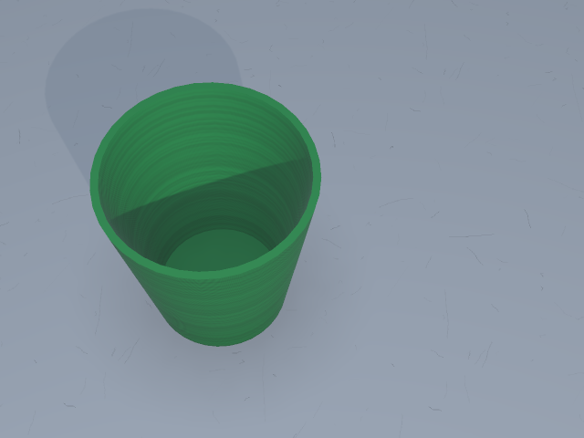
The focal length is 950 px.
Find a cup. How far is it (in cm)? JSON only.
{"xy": [209, 204], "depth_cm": 42.6}
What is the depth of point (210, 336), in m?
0.40
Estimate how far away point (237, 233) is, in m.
0.44
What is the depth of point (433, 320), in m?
0.42
